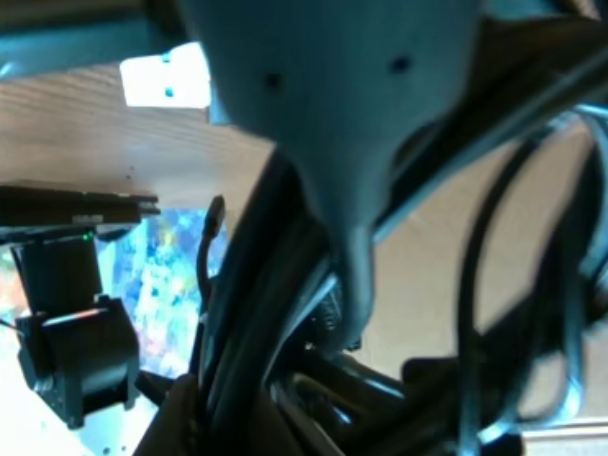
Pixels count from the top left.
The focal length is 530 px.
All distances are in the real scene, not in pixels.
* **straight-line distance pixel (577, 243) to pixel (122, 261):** 1031 millimeters
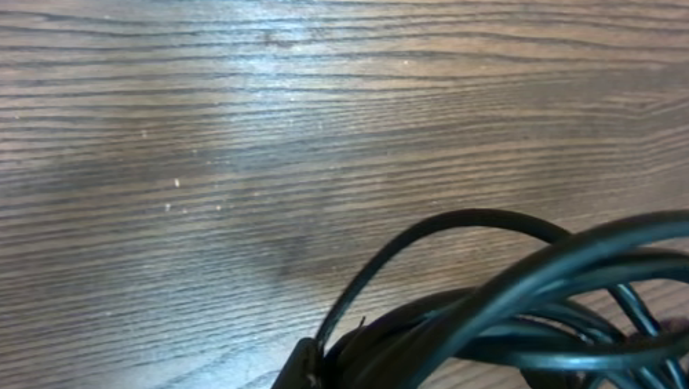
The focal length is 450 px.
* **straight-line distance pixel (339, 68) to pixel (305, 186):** 54 millimeters
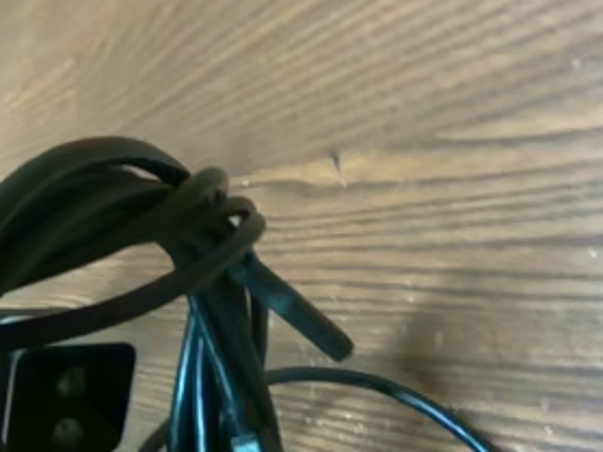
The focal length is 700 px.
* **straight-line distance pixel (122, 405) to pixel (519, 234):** 131 millimeters
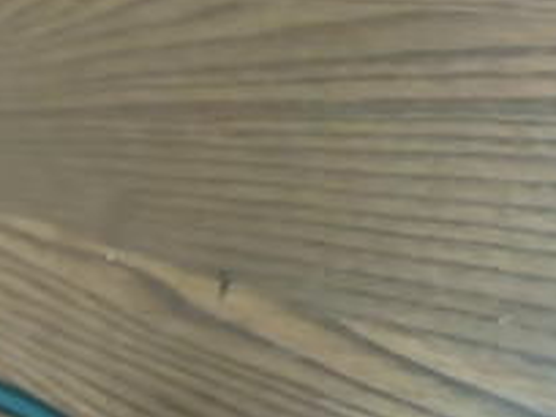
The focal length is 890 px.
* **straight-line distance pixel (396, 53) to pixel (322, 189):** 58 millimeters
